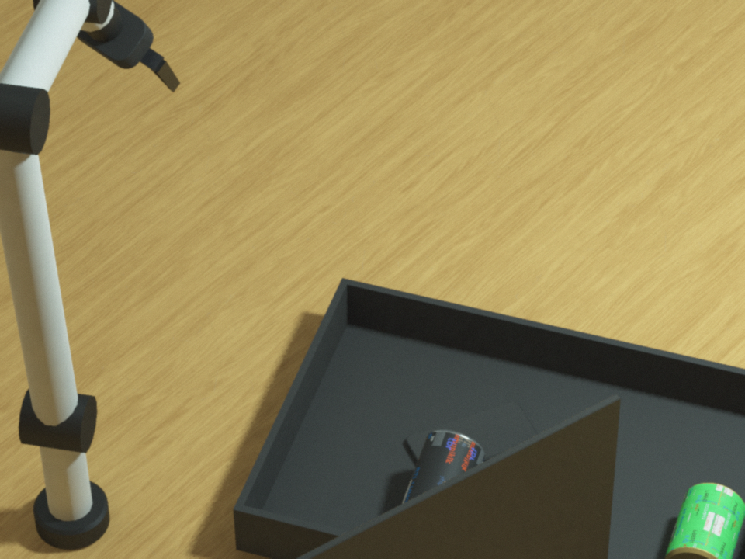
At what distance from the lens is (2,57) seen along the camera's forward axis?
12.544 feet

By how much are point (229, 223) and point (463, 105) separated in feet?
1.292

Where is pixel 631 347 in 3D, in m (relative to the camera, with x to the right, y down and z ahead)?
(0.320, 0.084, 3.309)

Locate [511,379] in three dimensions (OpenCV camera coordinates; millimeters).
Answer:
(176, 126, 3371)

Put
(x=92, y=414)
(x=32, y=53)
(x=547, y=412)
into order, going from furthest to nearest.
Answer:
(x=547, y=412), (x=92, y=414), (x=32, y=53)

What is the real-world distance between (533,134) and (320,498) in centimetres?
71.2

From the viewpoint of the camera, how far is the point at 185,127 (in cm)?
371.4

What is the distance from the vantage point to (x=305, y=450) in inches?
129.60

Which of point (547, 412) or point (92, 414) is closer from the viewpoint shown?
point (92, 414)

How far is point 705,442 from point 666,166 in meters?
0.502

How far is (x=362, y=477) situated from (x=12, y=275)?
592 mm

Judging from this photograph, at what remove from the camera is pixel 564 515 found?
2830mm

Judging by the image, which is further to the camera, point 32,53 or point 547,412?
point 547,412

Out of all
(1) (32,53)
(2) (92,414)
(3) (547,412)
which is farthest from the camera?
(3) (547,412)

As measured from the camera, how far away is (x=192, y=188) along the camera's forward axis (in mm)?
3628

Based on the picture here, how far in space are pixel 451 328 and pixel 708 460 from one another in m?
0.368

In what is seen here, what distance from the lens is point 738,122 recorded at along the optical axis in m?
3.708

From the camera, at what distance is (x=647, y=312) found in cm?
345.4

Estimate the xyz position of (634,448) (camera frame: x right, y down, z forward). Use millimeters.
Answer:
(322, 208, 3288)

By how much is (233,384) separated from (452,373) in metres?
0.277

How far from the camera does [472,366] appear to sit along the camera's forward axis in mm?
3388

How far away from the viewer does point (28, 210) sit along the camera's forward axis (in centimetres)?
279.0

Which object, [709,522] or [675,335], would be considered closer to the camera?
[709,522]
